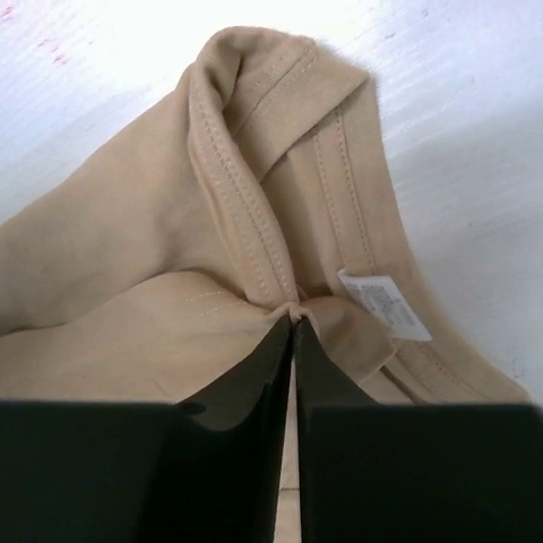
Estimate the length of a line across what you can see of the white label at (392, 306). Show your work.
Physical size ≈ 3.4 cm
Edge pixels: (359, 276), (430, 341)
Apparent size = sqrt((430 - 359)^2 + (341 - 276)^2) = 96 px
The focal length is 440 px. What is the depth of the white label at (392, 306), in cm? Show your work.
Distance = focal length * physical size / apparent size = 440 * 3.4 / 96 = 15.6 cm
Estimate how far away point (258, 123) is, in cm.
14.8
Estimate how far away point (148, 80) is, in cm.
15.4
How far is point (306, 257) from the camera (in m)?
0.168
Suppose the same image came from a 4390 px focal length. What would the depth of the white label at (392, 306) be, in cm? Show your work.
Distance = focal length * physical size / apparent size = 4390 * 3.4 / 96 = 155.5 cm
